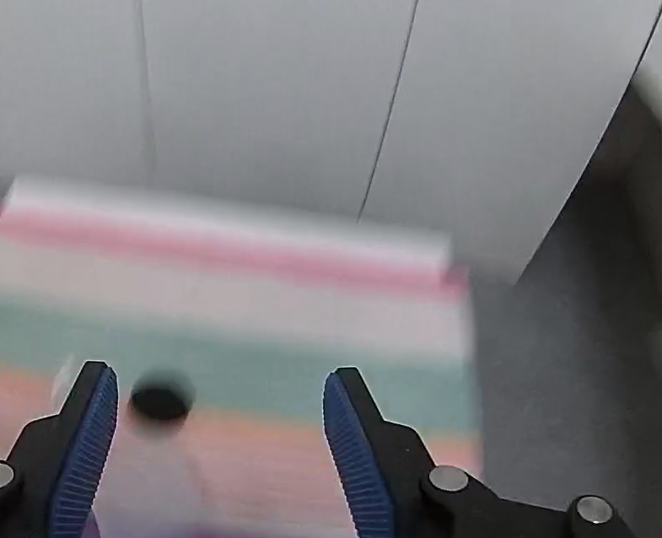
| pixel (69, 459) z-depth | 7.8 cm |
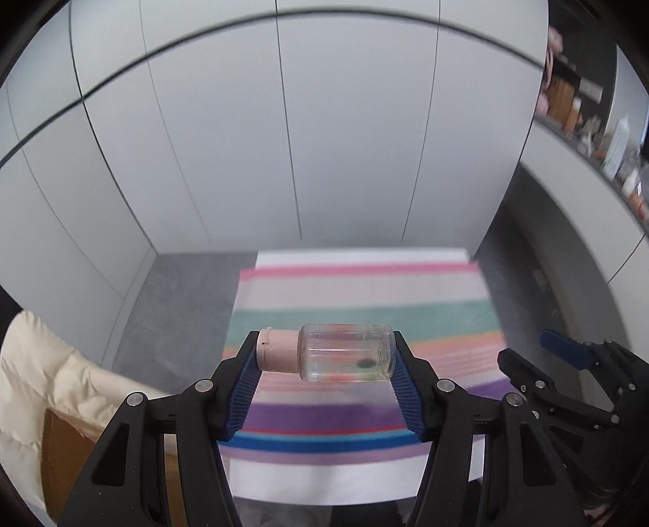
| pixel (235, 284) z-depth | 108.8 cm |
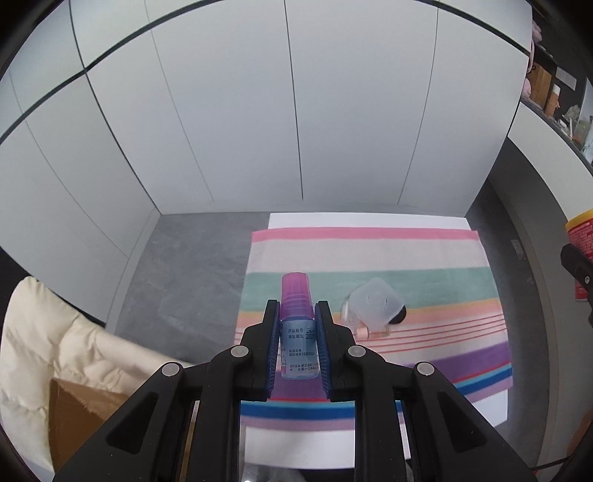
| pixel (172, 336) z-depth | 82.4 cm |
